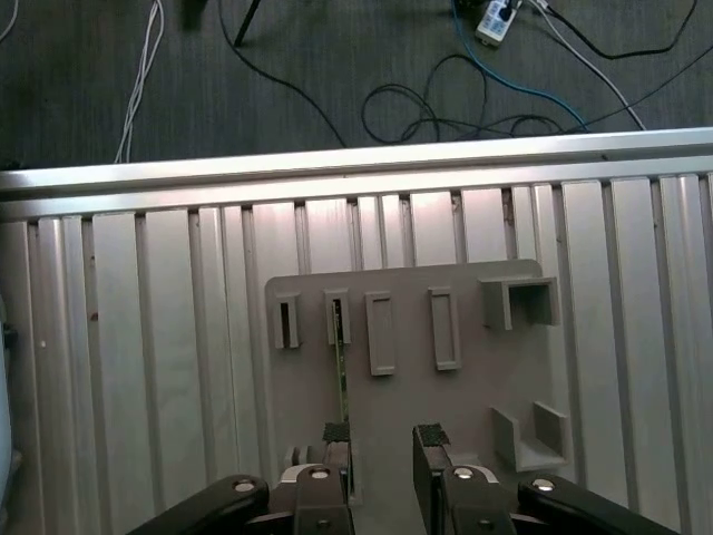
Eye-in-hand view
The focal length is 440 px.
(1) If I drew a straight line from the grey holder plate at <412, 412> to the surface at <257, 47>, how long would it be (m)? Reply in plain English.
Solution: I get 1.156 m.
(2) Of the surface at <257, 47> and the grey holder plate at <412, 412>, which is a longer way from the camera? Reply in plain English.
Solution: Farther: the surface at <257, 47>
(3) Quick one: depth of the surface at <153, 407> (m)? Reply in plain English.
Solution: About 0.324 m.
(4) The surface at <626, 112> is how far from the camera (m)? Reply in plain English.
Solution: The depth is 1.217 m.
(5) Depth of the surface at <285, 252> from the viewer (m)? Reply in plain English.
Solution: The depth is 0.332 m.
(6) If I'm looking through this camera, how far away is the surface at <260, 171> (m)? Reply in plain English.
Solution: 0.331 m or so.
